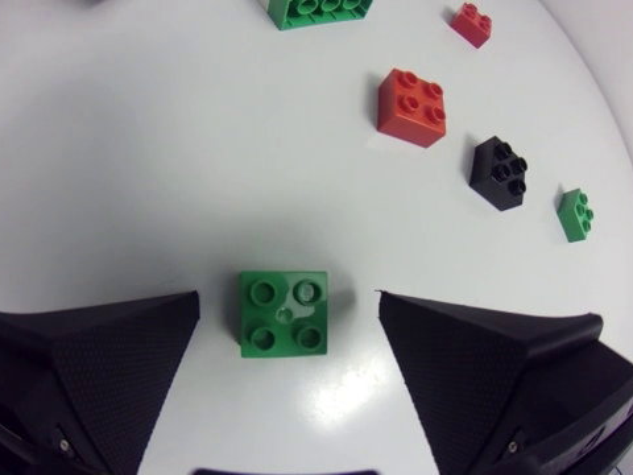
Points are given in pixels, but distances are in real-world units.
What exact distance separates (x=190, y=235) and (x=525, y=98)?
0.28 meters

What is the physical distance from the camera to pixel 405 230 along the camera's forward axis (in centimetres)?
14.2

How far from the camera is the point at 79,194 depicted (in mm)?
103

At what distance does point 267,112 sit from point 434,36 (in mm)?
154

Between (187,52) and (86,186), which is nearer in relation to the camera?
(86,186)

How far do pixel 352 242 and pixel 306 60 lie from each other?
0.10 meters

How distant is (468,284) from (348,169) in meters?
0.09

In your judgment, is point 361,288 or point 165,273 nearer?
point 165,273

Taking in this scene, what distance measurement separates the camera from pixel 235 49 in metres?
0.13

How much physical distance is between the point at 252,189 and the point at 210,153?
25 mm

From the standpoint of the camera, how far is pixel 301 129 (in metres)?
0.14

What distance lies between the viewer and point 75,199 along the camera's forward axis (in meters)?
0.10

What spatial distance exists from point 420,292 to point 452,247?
3.2 centimetres

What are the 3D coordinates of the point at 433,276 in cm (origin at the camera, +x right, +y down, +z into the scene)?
(5.9, 2.0, 14.3)

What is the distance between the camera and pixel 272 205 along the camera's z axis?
12.6 centimetres

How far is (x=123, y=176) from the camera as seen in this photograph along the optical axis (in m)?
0.11

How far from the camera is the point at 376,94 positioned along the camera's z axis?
15.1 cm

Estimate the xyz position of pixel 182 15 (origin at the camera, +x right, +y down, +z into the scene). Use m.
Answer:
(-0.076, -0.131, 0.128)

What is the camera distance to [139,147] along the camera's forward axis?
0.372ft

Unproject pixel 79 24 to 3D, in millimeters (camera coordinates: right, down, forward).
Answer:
(-149, -136, 108)

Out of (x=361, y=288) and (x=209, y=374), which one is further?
(x=361, y=288)
